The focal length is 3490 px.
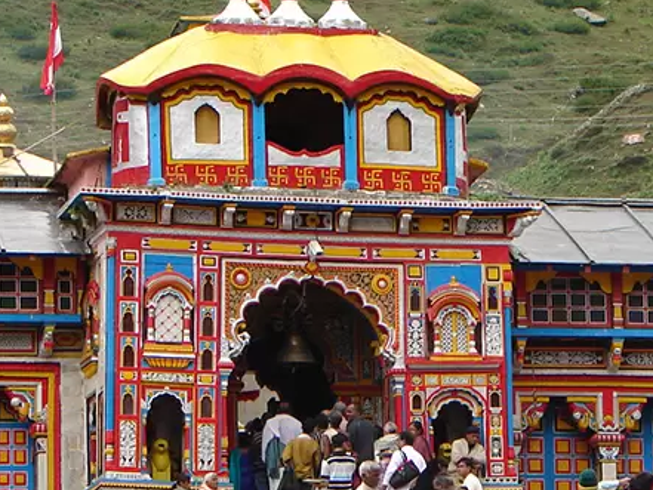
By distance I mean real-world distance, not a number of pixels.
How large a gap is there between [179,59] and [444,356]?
15.5 feet

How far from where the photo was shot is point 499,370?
41.6 metres

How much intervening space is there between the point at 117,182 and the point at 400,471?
29.4 feet

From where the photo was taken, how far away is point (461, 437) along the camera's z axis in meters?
42.0

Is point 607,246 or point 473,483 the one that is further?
point 607,246

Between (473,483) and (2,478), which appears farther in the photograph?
(2,478)

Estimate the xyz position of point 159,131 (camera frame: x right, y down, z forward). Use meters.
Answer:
(-1.96, -1.34, 40.96)

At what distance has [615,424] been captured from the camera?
144 feet

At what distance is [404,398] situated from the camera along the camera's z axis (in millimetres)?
41186

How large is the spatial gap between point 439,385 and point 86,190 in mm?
4805

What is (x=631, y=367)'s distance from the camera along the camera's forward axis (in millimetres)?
43960

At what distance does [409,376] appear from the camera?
41247 mm

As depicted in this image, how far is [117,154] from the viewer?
41.3 meters

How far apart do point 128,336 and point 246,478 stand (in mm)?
2552

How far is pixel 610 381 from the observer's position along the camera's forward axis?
43.9 m

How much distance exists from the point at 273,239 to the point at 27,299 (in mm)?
3314

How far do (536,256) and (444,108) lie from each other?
2.49 m

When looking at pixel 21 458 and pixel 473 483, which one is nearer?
pixel 473 483

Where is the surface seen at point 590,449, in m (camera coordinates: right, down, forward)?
(3.33, 2.58, 44.06)

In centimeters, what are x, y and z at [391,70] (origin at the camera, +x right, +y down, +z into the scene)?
(77, -206, 4117)

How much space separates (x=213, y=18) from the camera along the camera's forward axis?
42230 millimetres
